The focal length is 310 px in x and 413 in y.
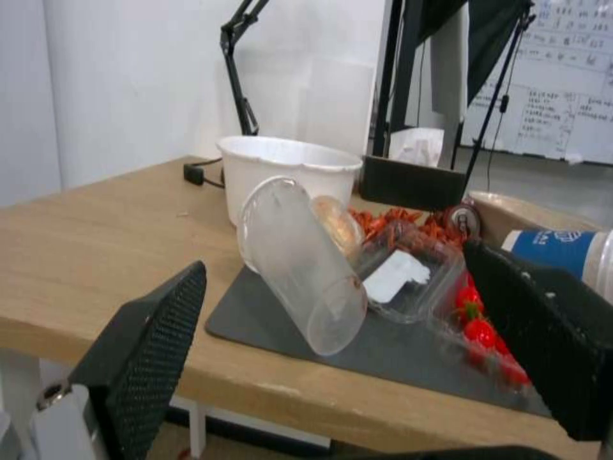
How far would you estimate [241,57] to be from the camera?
79.0cm

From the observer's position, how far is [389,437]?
213 mm

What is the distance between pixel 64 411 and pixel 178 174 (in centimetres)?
65.7

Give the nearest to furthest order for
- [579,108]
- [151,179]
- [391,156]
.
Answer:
[151,179], [391,156], [579,108]

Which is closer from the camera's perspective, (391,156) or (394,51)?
(391,156)

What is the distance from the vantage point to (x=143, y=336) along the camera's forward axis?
78mm

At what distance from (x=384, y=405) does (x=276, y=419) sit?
0.078 metres

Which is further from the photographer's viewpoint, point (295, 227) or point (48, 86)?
point (48, 86)

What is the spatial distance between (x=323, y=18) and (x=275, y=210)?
1.938 ft

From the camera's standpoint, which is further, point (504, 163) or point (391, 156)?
point (504, 163)

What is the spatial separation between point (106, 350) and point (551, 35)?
2919 mm

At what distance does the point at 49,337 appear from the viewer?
245 millimetres

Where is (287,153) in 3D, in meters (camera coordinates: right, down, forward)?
(-0.033, -0.115, 0.585)

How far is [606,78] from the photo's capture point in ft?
7.069

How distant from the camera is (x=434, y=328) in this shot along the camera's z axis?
0.257m

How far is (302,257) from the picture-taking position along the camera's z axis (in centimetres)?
25.6

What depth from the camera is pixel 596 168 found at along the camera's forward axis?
2.563m

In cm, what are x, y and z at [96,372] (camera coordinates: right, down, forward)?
(-4.7, 2.3, 6.9)

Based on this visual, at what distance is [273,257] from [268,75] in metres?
0.609

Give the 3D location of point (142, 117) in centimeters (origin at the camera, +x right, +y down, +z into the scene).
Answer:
(-45.8, -24.9, 87.1)

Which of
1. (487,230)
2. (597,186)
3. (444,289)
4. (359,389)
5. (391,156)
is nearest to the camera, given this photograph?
(359,389)

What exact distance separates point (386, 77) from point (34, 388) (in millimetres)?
1291

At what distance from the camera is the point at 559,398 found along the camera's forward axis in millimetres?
78
